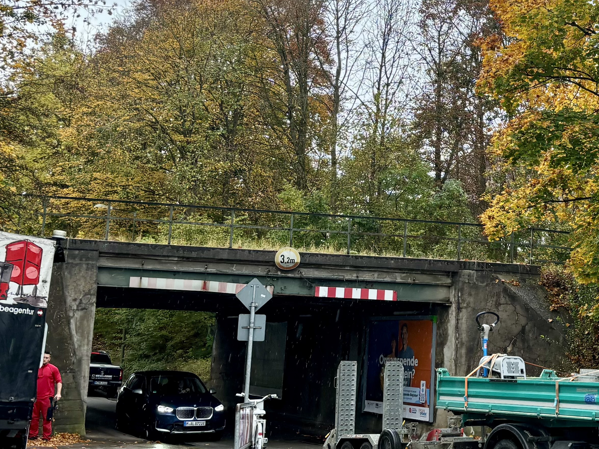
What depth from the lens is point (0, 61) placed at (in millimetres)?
22134

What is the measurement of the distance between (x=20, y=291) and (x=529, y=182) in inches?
566

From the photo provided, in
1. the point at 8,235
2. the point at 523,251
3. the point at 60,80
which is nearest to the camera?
the point at 8,235

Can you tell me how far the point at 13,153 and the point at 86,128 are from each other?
10.8m

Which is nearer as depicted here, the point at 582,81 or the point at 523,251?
the point at 582,81

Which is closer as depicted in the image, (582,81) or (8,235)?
(8,235)

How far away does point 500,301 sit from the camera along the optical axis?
88.4 ft

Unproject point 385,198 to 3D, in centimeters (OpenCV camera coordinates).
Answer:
(300, -89, 3456)

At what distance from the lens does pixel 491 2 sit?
22727 mm

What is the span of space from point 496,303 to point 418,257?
2526 mm

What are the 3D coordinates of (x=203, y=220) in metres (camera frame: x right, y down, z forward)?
(-3.17, -0.14, 33.78)

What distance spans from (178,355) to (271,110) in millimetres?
14419

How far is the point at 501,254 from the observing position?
3008cm

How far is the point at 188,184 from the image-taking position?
1352 inches

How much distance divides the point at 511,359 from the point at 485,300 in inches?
501

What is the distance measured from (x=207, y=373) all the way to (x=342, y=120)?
1259 centimetres

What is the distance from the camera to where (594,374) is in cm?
1265

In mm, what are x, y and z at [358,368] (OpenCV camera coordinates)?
(1695, 4175, 28727)

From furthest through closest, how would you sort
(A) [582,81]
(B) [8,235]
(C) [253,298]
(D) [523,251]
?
1. (D) [523,251]
2. (A) [582,81]
3. (C) [253,298]
4. (B) [8,235]

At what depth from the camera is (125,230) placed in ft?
113

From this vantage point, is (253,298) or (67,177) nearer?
(253,298)

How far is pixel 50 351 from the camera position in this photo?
24.4 metres

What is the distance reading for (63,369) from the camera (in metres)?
24.5
